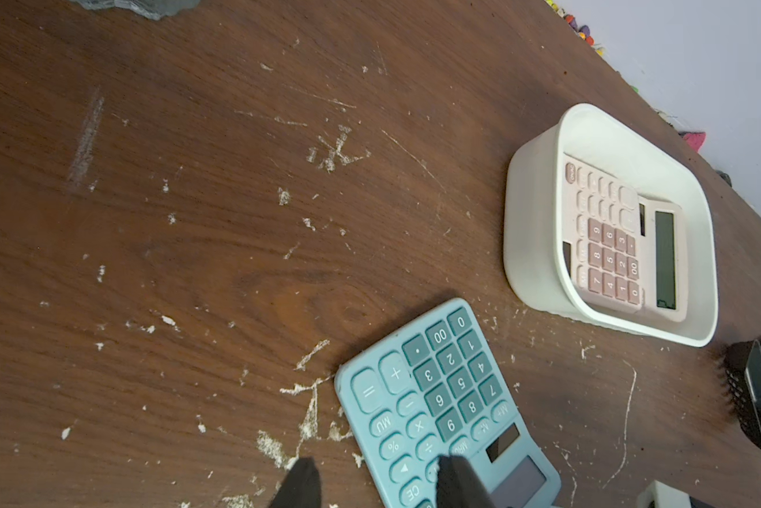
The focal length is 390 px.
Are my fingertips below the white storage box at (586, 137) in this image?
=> Yes.
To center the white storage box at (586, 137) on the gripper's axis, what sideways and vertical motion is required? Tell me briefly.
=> 0.188 m right and 0.021 m up, then it's aligned.
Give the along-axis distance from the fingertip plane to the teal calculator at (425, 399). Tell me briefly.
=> 0.124 m forward.
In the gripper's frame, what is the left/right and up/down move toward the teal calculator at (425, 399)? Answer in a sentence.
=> In the gripper frame, pointing the fingers straight at the teal calculator at (425, 399) calls for a shift of 0.034 m right and 0.104 m down.
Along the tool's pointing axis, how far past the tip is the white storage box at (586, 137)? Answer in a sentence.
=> That'd be 0.289 m.
